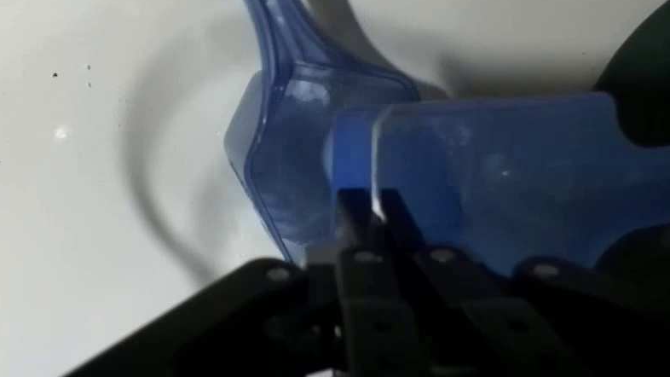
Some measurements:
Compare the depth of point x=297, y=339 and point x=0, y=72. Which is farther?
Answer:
point x=0, y=72
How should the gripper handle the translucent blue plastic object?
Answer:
Grip it gently but firmly by a solid edge so the smooth plastic doesn't slip or crack.
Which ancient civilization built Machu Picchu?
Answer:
The Inca civilization built Machu Picchu in the 15th century.
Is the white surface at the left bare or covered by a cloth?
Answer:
Bare
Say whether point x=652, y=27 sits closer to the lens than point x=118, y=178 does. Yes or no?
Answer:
no
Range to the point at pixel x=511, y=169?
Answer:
approximately 0.194 m
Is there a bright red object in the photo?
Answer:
No
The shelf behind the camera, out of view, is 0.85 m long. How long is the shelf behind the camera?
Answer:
The shelf is 0.85 m long.
